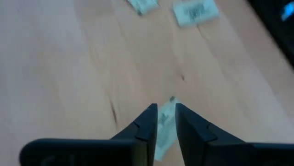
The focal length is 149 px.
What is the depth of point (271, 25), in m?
0.200
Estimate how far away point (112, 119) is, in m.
0.158
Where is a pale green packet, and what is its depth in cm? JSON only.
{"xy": [165, 127], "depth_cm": 15.9}
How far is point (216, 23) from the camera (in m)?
0.201
